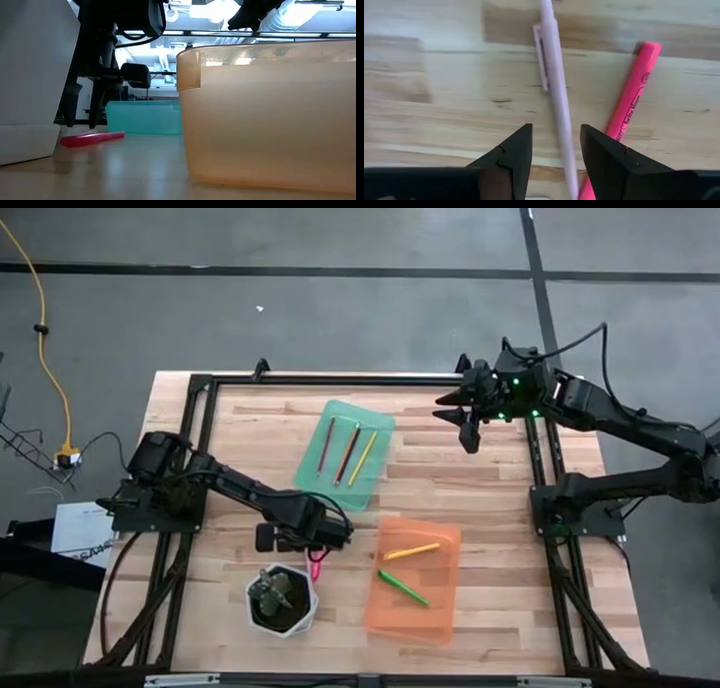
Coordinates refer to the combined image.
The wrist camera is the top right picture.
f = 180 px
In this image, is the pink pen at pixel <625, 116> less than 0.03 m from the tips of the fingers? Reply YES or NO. NO
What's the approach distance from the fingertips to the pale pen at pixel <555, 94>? Around 1.3 cm
